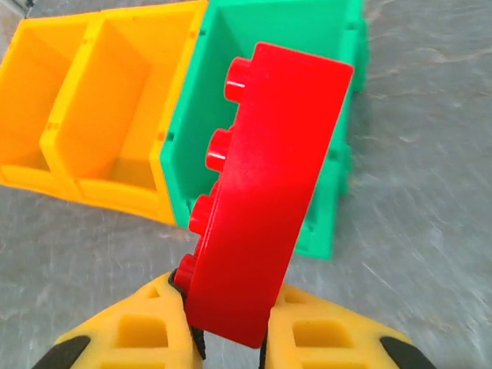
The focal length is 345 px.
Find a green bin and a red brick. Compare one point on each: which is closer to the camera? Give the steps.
Green bin: pixel (191, 129), depth ~ 25.6 cm
Red brick: pixel (265, 190), depth ~ 7.1 cm
Comparison: 7.1 < 25.6
Closer to the camera: red brick
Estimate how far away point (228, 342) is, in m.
0.26
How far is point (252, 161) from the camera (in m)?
0.07
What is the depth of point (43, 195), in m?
0.39
